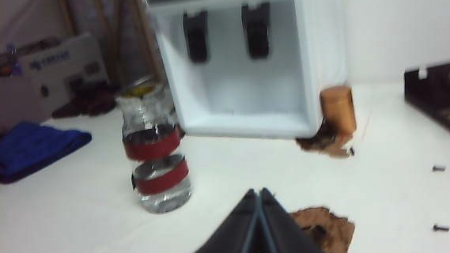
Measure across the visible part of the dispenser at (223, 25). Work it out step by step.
Real size ≈ 32.2 cm
Endpoints: (154, 30), (340, 17)
Size in the image = √((340 - 154)² + (30 - 17)²) = 186 px
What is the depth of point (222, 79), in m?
0.619
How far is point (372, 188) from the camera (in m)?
0.416
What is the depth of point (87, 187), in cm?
52.9
